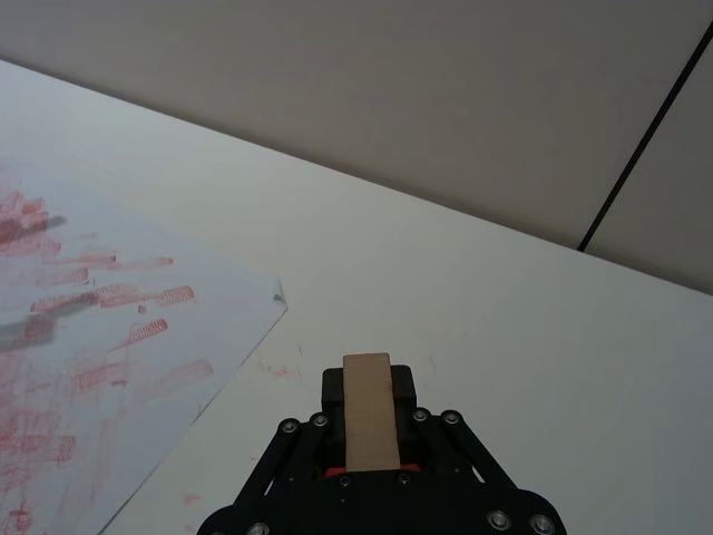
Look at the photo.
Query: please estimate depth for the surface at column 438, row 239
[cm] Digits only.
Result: 30.4
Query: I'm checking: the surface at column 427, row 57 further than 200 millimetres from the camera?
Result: yep
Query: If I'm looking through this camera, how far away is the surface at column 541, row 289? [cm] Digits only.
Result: 27.6
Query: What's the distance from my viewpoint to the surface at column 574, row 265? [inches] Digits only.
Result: 11.4
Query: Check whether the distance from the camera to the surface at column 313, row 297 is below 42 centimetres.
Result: yep
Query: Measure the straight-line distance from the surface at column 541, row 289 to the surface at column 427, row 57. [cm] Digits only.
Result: 16.8
